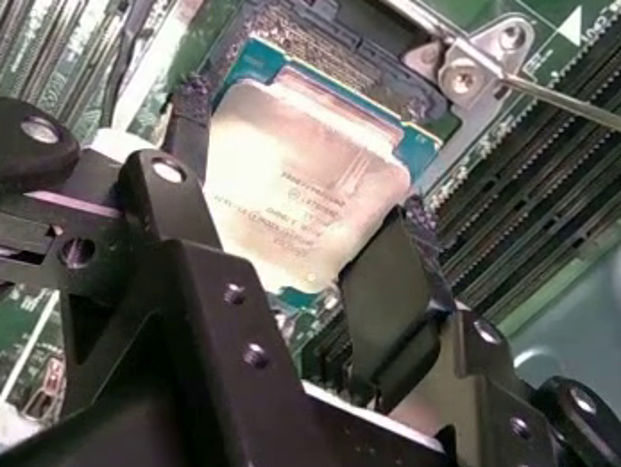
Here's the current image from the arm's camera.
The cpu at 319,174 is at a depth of 145 millimeters.
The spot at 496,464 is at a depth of 86 millimeters.
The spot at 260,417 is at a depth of 70 millimeters.
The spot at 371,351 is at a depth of 138 millimeters.
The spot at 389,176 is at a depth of 147 millimeters.
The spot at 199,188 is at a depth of 110 millimeters.
